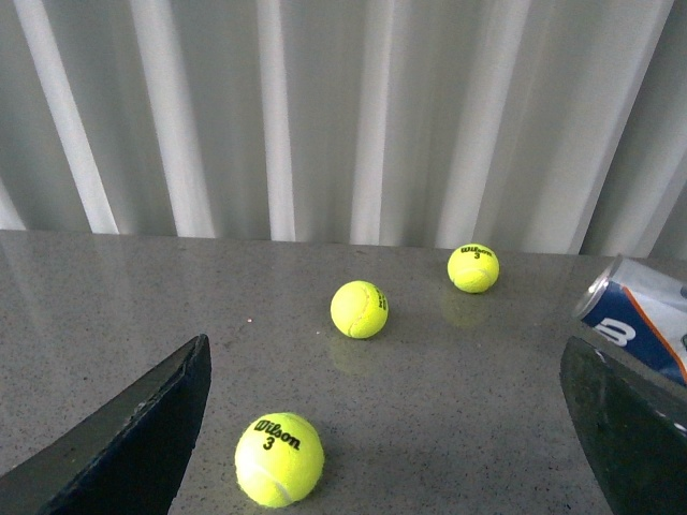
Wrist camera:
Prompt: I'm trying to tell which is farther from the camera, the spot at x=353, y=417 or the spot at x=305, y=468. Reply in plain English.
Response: In this photo, of the spot at x=353, y=417 and the spot at x=305, y=468, the more distant one is the spot at x=353, y=417.

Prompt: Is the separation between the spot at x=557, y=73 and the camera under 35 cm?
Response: no

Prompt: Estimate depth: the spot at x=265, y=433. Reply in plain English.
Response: Along the camera's viewing axis, the spot at x=265, y=433 is 32.0 cm out.

